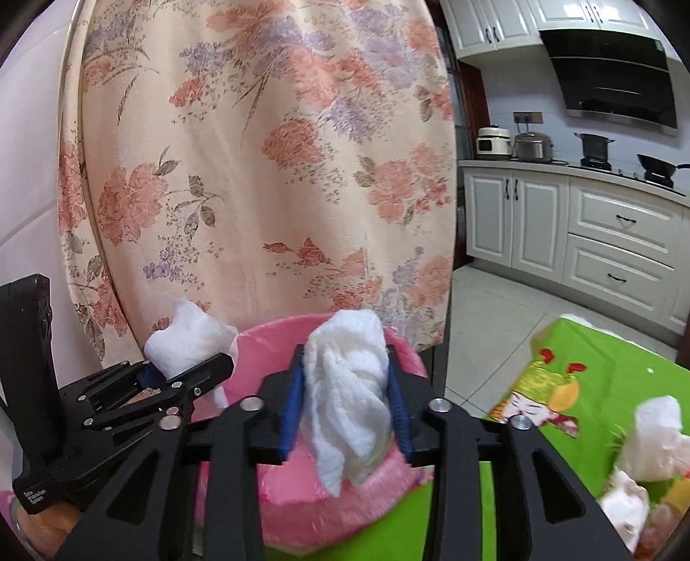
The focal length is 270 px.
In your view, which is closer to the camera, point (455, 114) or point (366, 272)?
point (366, 272)

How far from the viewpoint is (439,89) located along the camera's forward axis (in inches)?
17.26

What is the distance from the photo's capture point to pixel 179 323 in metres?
0.162

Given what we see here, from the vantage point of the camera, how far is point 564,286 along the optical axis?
1.258 metres

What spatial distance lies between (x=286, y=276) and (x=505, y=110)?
225.2cm

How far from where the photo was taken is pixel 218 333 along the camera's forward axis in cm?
16.6

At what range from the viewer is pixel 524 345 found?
108.9 cm

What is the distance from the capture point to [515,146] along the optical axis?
140.5 cm

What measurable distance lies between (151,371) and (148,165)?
242mm

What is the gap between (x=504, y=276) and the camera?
5.527ft

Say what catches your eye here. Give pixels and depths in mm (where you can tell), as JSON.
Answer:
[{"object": "green tablecloth", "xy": [607, 375]}, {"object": "twisted white paper towel", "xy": [348, 388], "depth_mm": 90}]

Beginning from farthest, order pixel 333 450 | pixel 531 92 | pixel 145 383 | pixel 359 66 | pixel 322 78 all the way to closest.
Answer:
pixel 531 92 → pixel 359 66 → pixel 322 78 → pixel 145 383 → pixel 333 450

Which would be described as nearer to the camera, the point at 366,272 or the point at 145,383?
the point at 145,383

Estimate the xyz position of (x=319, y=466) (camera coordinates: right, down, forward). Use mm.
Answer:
(-9, 69, 84)

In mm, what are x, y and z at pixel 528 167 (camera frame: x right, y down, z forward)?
(1060, -662, 1213)

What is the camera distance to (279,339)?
1.056ft

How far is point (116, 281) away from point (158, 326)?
8.3 centimetres

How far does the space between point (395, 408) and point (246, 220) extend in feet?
1.105
